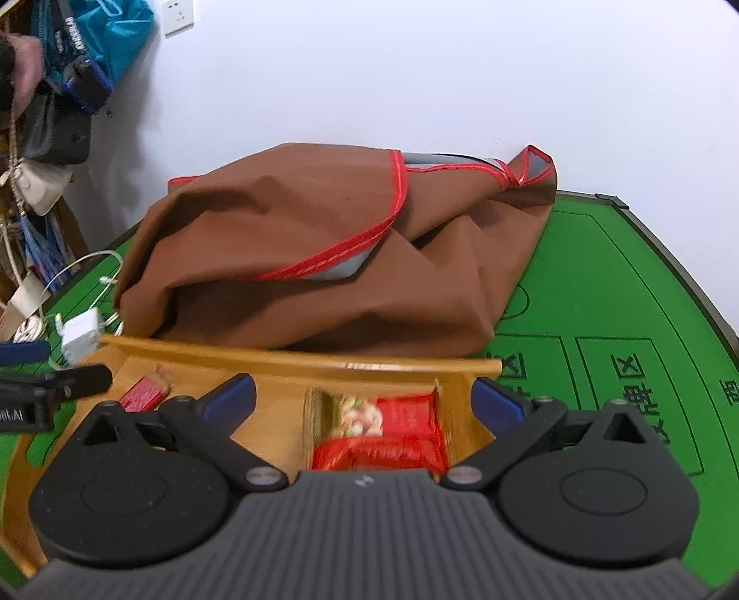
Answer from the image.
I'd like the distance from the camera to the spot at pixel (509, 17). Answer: ~0.423 m
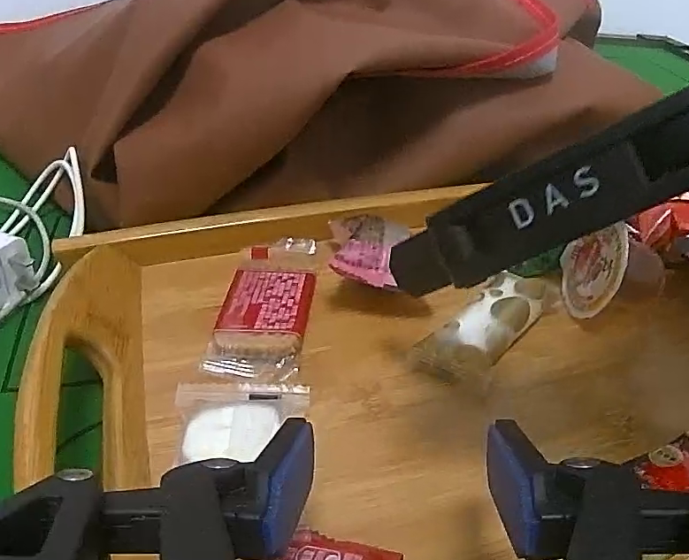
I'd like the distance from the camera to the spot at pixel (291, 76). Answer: ~0.294 m
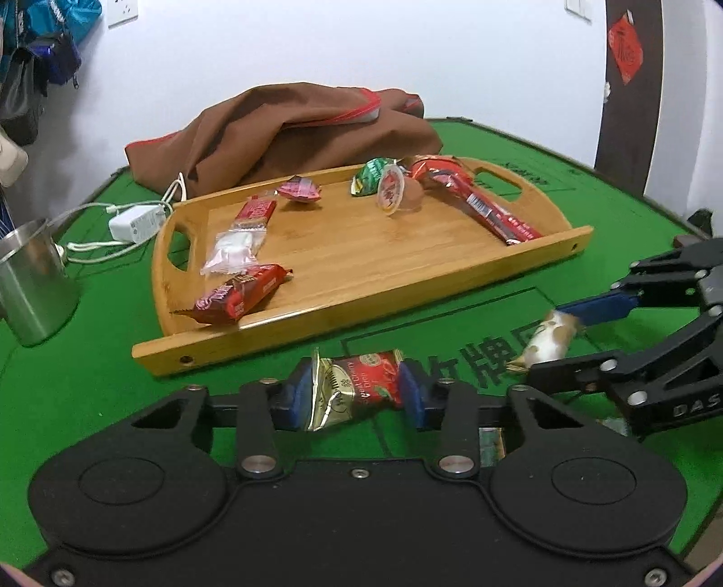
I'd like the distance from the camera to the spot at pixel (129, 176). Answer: ~0.621 m
